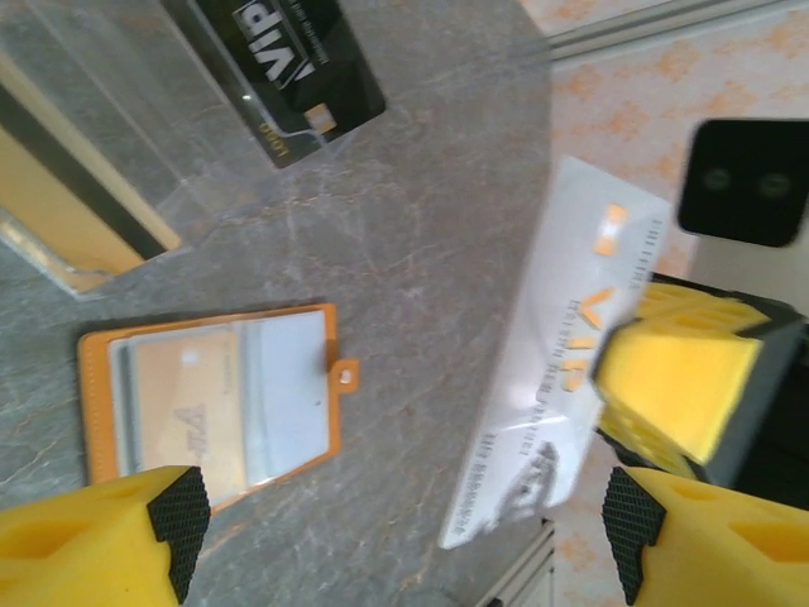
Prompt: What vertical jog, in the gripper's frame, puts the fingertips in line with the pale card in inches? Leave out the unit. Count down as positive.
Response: -0.3

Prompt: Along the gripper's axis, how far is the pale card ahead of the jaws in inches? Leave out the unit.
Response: 1.0

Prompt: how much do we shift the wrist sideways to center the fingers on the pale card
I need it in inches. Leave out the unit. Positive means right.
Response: +1.4

